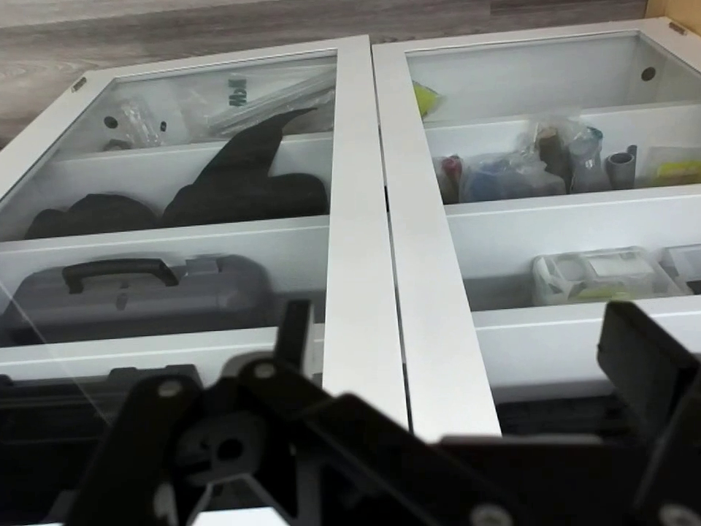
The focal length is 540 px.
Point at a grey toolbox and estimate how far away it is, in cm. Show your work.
Position in the image: (109, 298)
Edges: (8, 306), (269, 287)
Span in the image = √((269 − 8)² + (306 − 287)²) = 262 px
True span ≈ 33.9 cm
Distance = focal length × true span / span in the image = 540 × 33.9 / 262 = 69.9 cm
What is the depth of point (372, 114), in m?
0.835
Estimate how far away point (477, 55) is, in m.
1.126
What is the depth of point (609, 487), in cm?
8.5
